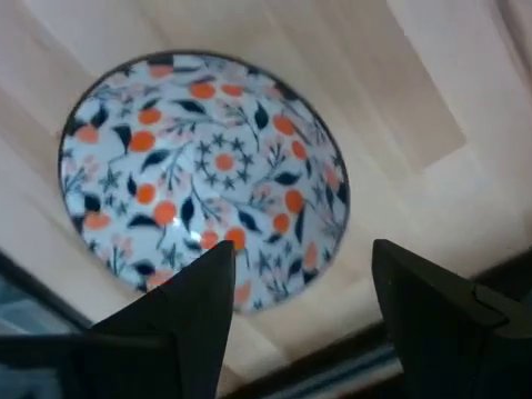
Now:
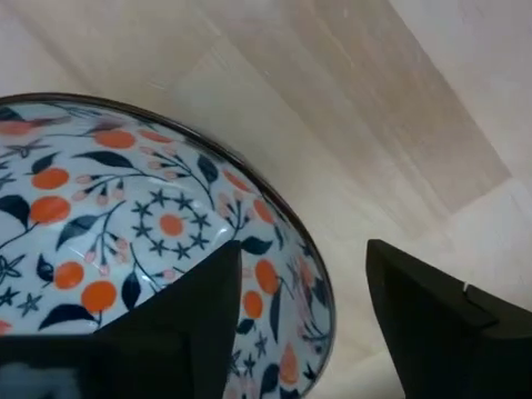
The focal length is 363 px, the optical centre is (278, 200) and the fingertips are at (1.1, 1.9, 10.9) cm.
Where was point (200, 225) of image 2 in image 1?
[246, 163]
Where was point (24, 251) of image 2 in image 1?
[122, 169]
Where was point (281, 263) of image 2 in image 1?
[307, 188]
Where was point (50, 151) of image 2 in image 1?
[158, 95]
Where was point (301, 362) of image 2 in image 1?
[320, 250]
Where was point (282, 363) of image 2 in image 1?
[305, 254]
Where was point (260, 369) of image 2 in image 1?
[287, 262]
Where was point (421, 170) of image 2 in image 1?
[403, 130]
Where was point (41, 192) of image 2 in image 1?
[140, 126]
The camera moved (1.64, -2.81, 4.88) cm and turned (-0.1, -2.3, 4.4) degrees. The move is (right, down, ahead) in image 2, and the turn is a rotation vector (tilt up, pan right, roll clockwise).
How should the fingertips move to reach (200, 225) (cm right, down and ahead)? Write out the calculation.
Match in image 1: (246, 163)
Lens distortion: small
With the camera's turn undone = (246, 163) rotated by (0.1, 2.3, -4.4) degrees = (258, 164)
Parallax in y = 164 - 225 = -61 px
Pixels from centre = 164 - 200 = -36 px
Depth = (focal length × move down - pixels from centre × move ahead) / parallax = (363 × (-2.81) - (-36) × 4.88) / (-61) = (-1020.03 - (-175.68)) / (-61) = -844.35 / (-61) = 13.8 cm
Right of the camera = (x - centre x) × depth / focal length = (200 - 278) × 13.8 / 363 = -3.0 cm
Down from the camera = (y - centre y) × depth / focal length = (225 - 200) × 13.8 / 363 = 1.0 cm
Offset = (right, down, depth) - fingertips = (-3.0, 1.0, 13.8) - (1.1, 1.9, 10.9) = (-4.1, -0.9, 2.9) cm
If I closed now, would that point be between the fingertips? no
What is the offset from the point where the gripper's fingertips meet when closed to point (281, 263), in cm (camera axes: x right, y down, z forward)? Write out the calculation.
Match in image 1: (307, 188)
Lens distortion: small
With the camera's turn undone = (307, 188) rotated by (0.1, 2.3, -4.4) degrees = (321, 185)
Parallax in y = 185 - 263 = -78 px
Pixels from centre = 185 - 200 = -15 px
Depth = (focal length × move down - pixels from centre × move ahead) / parallax = (363 × (-2.81) - (-15) × 4.88) / (-78) = (-1020.03 - (-73.2)) / (-78) = -946.83 / (-78) = 12.1 cm
Right of the camera = (x - centre x) × depth / focal length = (281 - 278) × 12.1 / 363 = 0.1 cm
Down from the camera = (y - centre y) × depth / focal length = (263 - 200) × 12.1 / 363 = 2.1 cm
Offset = (right, down, depth) - fingertips = (0.1, 2.1, 12.1) - (1.1, 1.9, 10.9) = (-1.0, 0.2, 1.2) cm
If I closed now, would that point be between the fingertips? maybe
